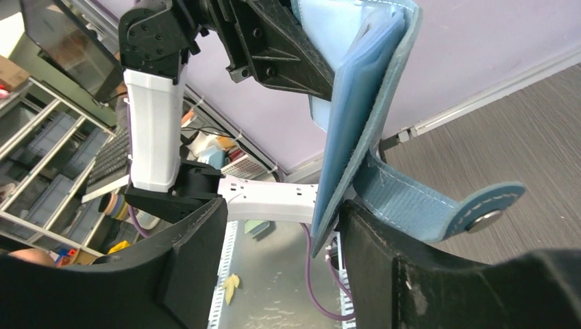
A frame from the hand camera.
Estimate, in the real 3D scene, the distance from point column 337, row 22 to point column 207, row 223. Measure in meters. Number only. 0.134
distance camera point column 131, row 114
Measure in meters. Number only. 0.335
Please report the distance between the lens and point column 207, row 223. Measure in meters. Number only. 0.112
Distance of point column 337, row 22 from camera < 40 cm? yes
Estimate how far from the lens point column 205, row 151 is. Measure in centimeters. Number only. 114.7
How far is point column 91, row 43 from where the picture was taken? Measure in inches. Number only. 19.3
